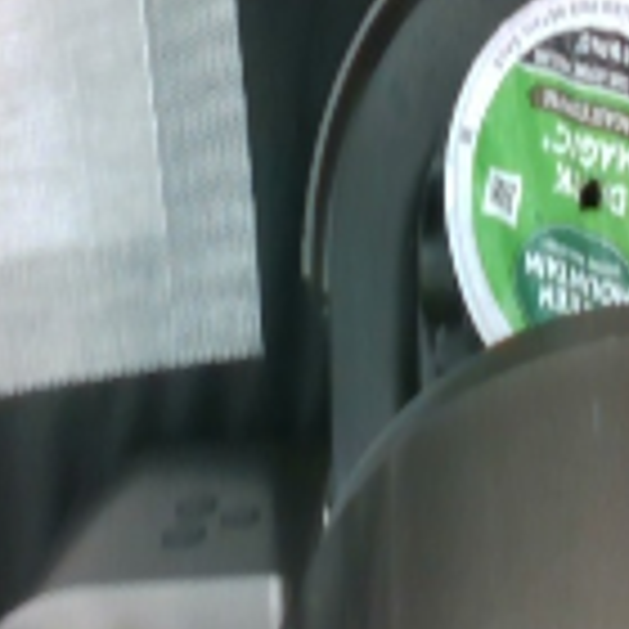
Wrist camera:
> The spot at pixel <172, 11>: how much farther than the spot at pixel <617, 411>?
Approx. 34.8 cm
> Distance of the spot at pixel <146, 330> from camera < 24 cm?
No
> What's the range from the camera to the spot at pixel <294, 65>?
Approx. 47.9 cm
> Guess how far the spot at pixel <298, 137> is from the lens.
Approx. 48.3 cm
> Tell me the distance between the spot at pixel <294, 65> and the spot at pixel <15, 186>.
Approx. 13.4 cm
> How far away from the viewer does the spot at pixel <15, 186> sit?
Approx. 50.4 cm
